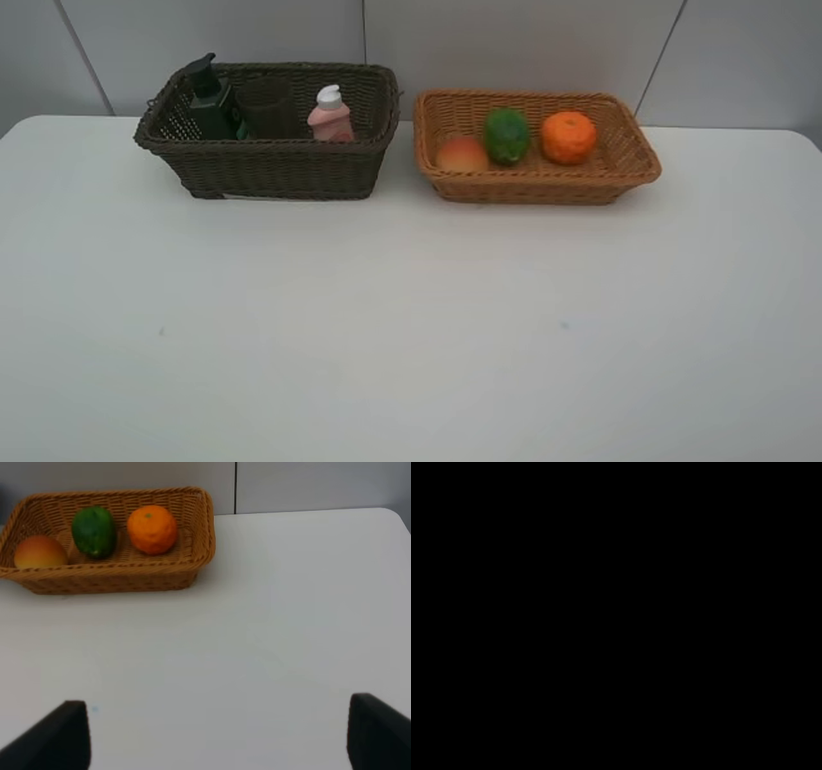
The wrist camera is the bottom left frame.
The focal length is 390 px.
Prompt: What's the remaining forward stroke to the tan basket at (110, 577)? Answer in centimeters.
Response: 39.1 cm

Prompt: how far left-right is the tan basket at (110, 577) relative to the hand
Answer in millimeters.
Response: Left: 127 mm

